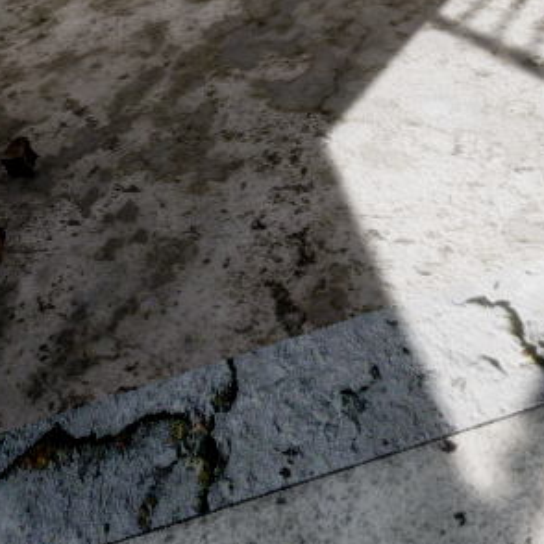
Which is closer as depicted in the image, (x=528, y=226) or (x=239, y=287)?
(x=528, y=226)

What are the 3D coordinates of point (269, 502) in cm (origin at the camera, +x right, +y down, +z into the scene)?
(0, 39, 116)

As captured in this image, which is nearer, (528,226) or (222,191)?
(528,226)

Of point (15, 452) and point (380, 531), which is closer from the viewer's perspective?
point (380, 531)

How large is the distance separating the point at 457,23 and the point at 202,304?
141 centimetres

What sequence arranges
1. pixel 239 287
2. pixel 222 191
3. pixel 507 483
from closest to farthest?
pixel 507 483, pixel 239 287, pixel 222 191

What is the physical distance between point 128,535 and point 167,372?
32 cm

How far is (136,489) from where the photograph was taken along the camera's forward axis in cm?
123

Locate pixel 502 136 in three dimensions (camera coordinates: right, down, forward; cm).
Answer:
(63, -38, 158)

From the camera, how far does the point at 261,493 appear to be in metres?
1.16

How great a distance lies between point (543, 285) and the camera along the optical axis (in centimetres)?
126

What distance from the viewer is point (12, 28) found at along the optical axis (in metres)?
3.37

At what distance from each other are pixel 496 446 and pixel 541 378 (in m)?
0.15

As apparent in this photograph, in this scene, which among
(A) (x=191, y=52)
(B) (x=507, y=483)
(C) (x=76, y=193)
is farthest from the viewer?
(A) (x=191, y=52)

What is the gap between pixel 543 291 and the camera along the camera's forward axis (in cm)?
125

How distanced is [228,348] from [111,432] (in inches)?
11.5

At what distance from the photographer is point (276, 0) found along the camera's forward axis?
8.55 feet

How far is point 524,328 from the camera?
1213mm

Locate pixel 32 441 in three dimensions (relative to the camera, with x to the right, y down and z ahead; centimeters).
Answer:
(-52, 35, 137)

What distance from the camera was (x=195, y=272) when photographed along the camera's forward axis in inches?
61.8

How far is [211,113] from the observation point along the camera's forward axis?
2.08m

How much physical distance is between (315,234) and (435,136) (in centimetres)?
48

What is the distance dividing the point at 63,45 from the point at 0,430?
2221mm
